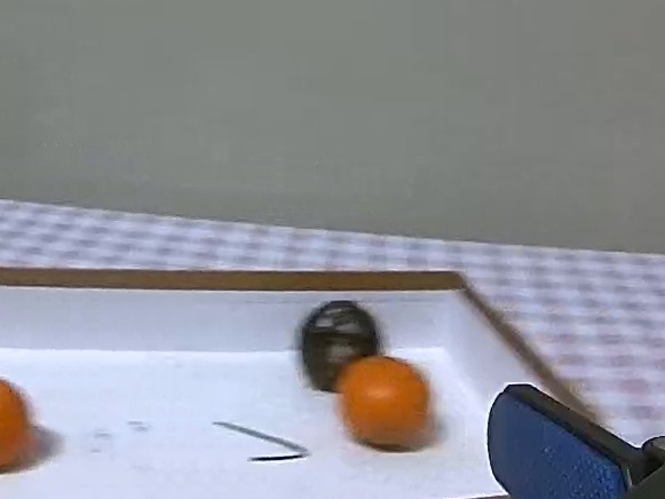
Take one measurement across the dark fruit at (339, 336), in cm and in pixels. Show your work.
Physical size ≈ 4.3 cm
Edges: (301, 370), (369, 311)
Size in the image = √((369 − 301)² + (370 − 311)²) = 90 px
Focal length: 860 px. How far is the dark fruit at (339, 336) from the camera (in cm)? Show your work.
Depth = focal length × physical size ÷ size in the image = 860 × 4.3 ÷ 90 = 41.1 cm
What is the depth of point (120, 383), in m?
0.411
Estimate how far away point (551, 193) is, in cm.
67.0
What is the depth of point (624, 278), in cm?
57.1
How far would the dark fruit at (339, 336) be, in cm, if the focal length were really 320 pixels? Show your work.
Depth = focal length × physical size ÷ size in the image = 320 × 4.3 ÷ 90 = 15.3 cm
